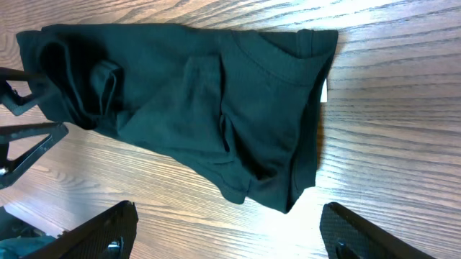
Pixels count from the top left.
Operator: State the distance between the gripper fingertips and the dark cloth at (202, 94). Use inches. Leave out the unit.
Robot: 6.2
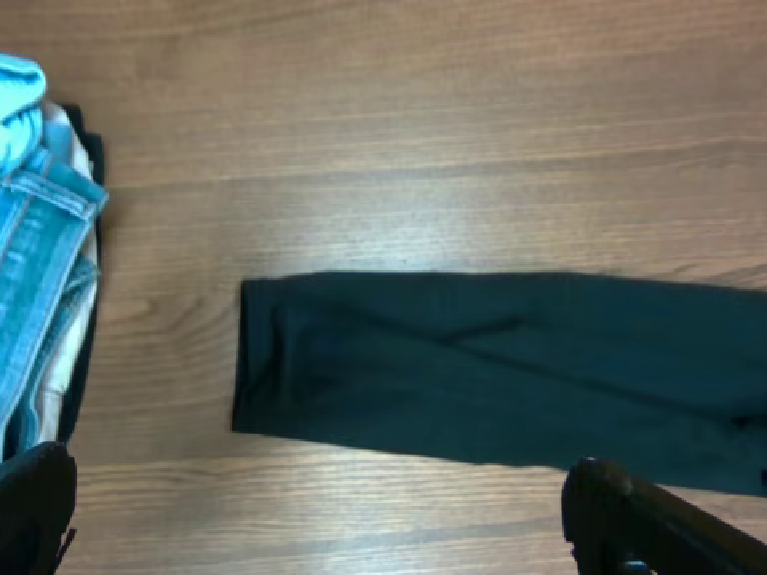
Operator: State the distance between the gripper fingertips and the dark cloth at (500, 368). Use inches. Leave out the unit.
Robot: 13.6
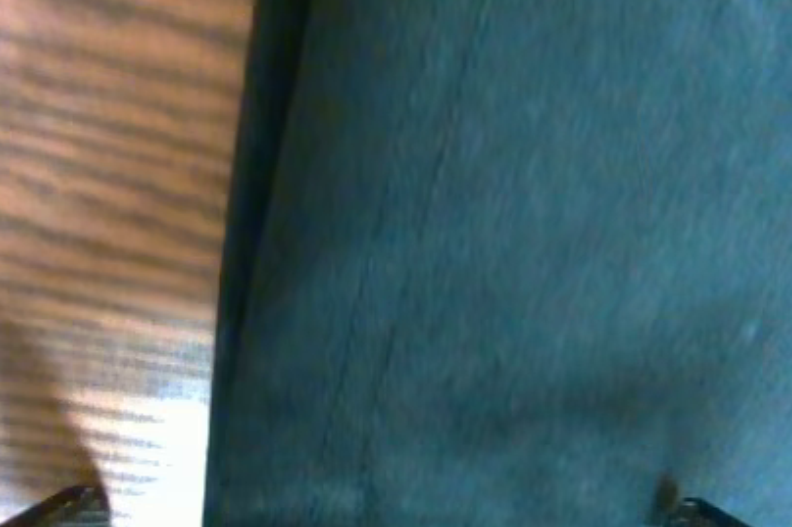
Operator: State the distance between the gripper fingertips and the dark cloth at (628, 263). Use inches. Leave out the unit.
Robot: 2.1
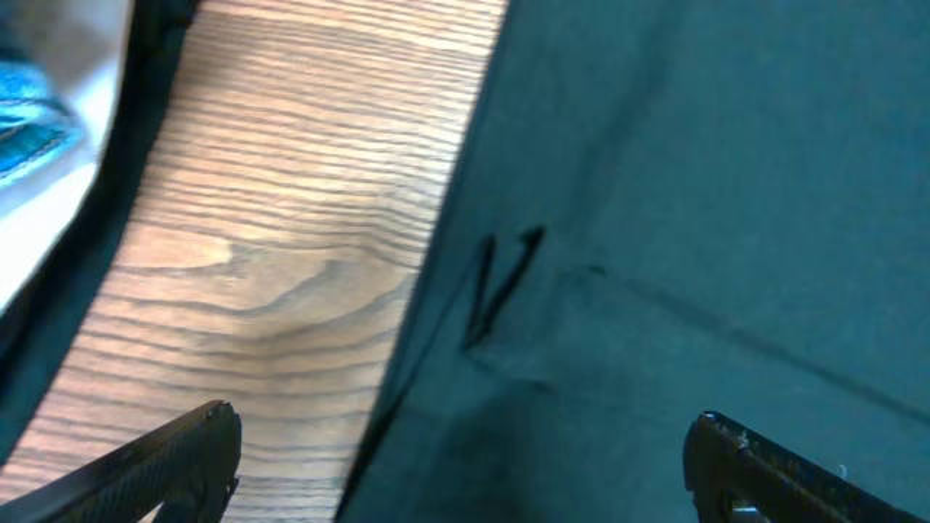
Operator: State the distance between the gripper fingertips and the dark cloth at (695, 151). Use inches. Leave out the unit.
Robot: 6.1
